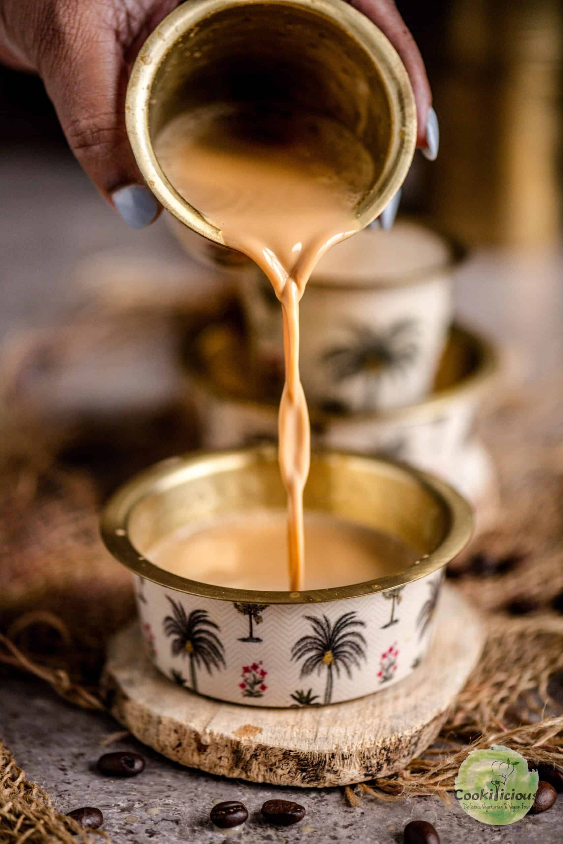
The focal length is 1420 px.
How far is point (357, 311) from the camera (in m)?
0.464
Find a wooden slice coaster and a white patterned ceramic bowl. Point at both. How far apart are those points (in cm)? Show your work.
Wooden slice coaster: at (299, 729), depth ~ 36.8 cm
White patterned ceramic bowl: at (286, 621), depth ~ 36.3 cm
Offset in the image plane ~ 2.9 cm
Depth offset = 36.8 - 36.3 = 0.5 cm
Distance = sqrt(offset in the image plane**2 + depth offset**2) = sqrt(2.9**2 + 0.5**2) = 2.9 cm
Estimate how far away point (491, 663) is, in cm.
41.5
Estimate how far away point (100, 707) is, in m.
0.400
